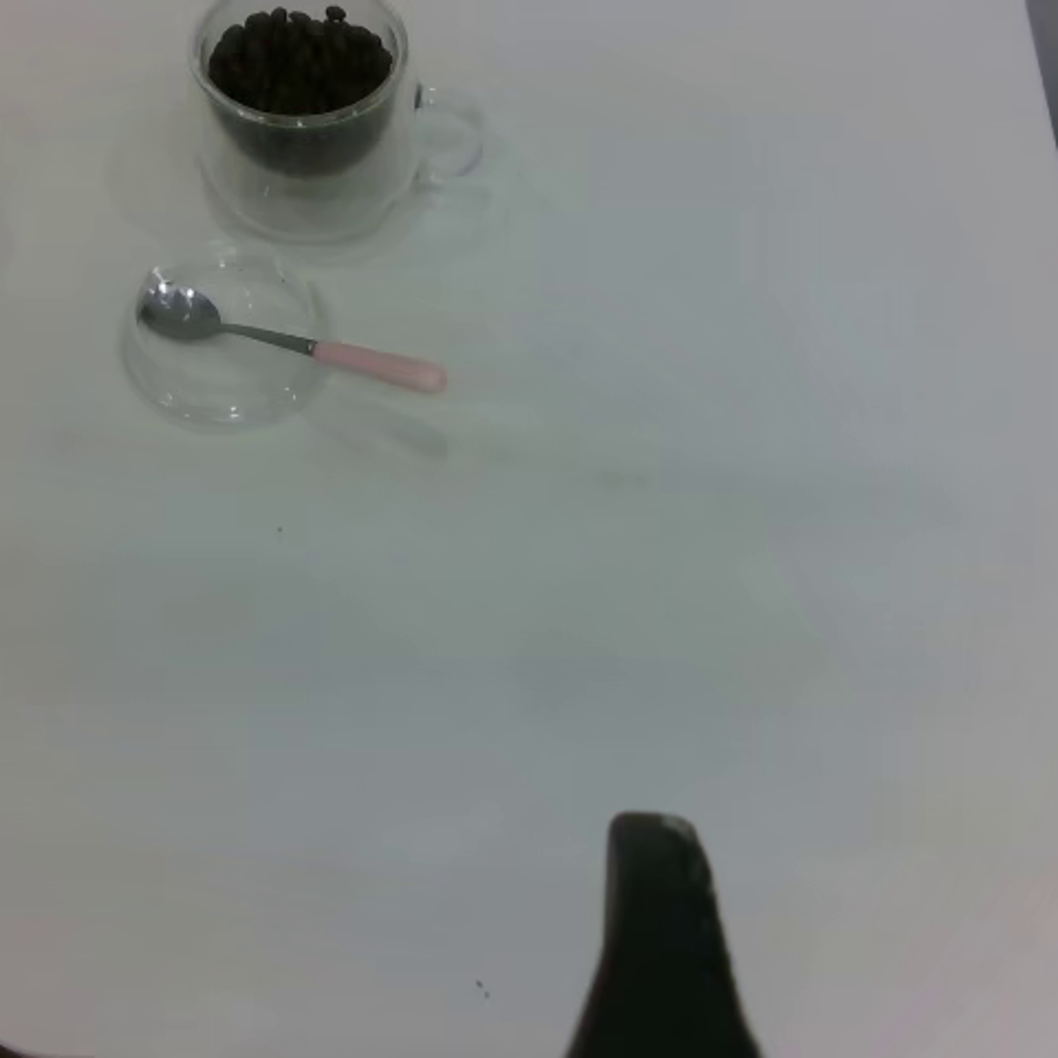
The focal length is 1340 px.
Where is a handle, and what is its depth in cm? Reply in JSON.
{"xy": [395, 369], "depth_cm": 55.3}
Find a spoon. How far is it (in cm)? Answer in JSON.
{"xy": [179, 314], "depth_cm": 56.7}
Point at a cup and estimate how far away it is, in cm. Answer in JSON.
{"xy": [311, 177], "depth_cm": 56.8}
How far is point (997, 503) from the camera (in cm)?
53.3
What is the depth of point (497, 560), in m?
0.516
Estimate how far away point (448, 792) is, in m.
0.471
